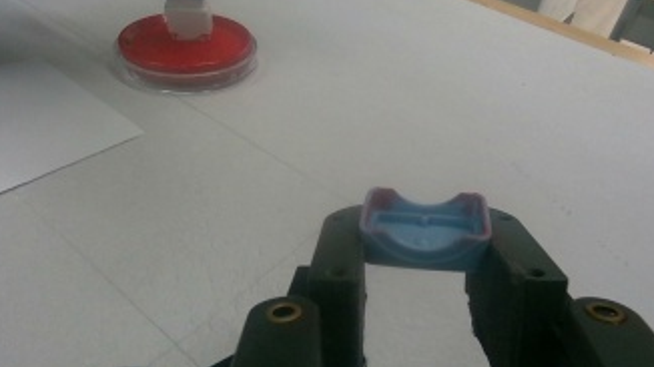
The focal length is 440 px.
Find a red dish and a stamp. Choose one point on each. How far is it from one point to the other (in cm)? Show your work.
Red dish: at (187, 49), depth ≈ 25.3 cm
Stamp: at (187, 7), depth ≈ 24.1 cm
Difference across the image ≈ 2.0 cm
Depth difference = 25.3 − 24.1 = 1.2 cm
Straight-line distance = √(difference across the image² + depth difference²) = √(2.0² + 1.2²) = 2.3 cm
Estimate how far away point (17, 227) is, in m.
0.166
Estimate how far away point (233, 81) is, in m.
0.257
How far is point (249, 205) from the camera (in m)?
0.191
